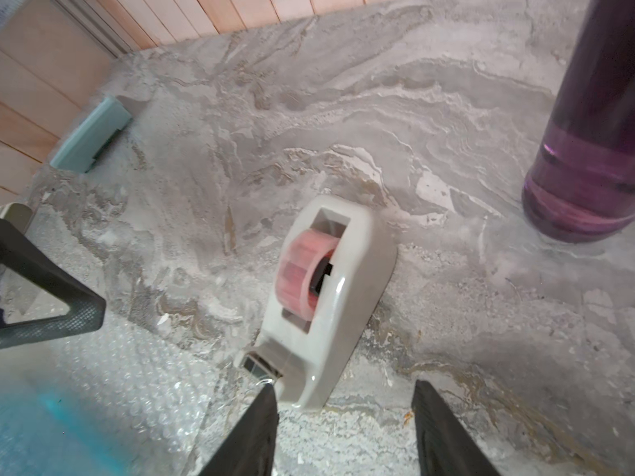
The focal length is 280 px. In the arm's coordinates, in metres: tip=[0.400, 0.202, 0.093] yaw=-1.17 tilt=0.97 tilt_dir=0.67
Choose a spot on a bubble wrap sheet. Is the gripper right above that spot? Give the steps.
Bubble wrap sheet: at (89, 406)
Spot straight below the gripper: (398, 395)
Error right in the picture ≈ -0.274 m
Error up in the picture ≈ -0.013 m
Picture right, in the arm's axes = (cos(yaw), sin(yaw)) = (cos(-1.17), sin(-1.17)) = (0.390, -0.921)
Picture up, in the arm's axes = (-sin(yaw), cos(yaw)) = (0.921, 0.390)
Move = error right * picture right + error up * picture up = -0.274 * (0.390, -0.921) + (-0.013) * (0.921, 0.390) = (-0.119, 0.247) m
Goal = tip + move = (0.400, 0.202) + (-0.119, 0.247) = (0.281, 0.449) m
Distance to move = sqrt((-0.119)^2 + 0.247^2) = 0.274 m
Lined up (within 0.02 m)? 0.274 >= 0.02, so no
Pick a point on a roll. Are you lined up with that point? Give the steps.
Roll: at (311, 250)
Spot straight below the gripper: (398, 395)
Error right in the picture ≈ -0.031 m
Error up in the picture ≈ 0.066 m
Picture right, in the arm's axes = (cos(yaw), sin(yaw)) = (cos(-1.17), sin(-1.17)) = (0.390, -0.921)
Picture up, in the arm's axes = (-sin(yaw), cos(yaw)) = (0.921, 0.390)
Move = error right * picture right + error up * picture up = -0.031 * (0.390, -0.921) + 0.066 * (0.921, 0.390) = (0.049, 0.054) m
Goal = tip + move = (0.400, 0.202) + (0.049, 0.054) = (0.449, 0.256) m
Distance to move = sqrt(0.049^2 + 0.054^2) = 0.073 m
Lined up (within 0.02 m)? 0.073 >= 0.02, so no
